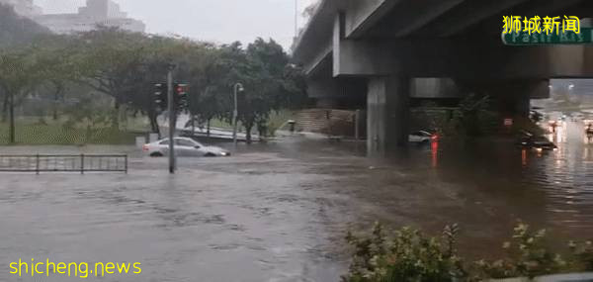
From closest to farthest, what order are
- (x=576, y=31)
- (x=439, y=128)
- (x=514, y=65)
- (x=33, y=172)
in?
(x=576, y=31) → (x=33, y=172) → (x=514, y=65) → (x=439, y=128)

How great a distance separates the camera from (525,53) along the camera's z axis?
4625 centimetres

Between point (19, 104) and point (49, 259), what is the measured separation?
6008cm

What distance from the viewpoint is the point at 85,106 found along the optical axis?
62469mm

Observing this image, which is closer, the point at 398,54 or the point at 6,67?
the point at 398,54

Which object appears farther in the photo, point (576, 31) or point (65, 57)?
point (65, 57)

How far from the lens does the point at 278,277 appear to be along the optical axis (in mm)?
9398

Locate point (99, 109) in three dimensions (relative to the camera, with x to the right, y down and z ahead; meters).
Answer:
(-17.17, -2.75, 62.69)

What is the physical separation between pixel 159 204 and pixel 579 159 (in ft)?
81.8

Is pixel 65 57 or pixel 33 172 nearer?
pixel 33 172

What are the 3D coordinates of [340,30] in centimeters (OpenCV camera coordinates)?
(243, -612, 3981)

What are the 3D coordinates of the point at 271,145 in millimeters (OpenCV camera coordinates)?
(-1958, 384, 55938)

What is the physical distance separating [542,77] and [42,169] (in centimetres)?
3327

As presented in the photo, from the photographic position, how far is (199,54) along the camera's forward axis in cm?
6462

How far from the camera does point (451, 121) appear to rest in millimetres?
54500

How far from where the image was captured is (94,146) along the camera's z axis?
54.6 m

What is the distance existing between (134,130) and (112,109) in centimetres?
642

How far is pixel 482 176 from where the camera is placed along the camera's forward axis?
84.8ft

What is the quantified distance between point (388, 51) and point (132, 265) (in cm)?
3231

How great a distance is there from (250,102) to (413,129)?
47.7 ft

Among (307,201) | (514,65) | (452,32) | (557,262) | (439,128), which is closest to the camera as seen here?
(557,262)

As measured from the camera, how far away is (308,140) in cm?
6875

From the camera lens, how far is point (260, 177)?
85.4ft
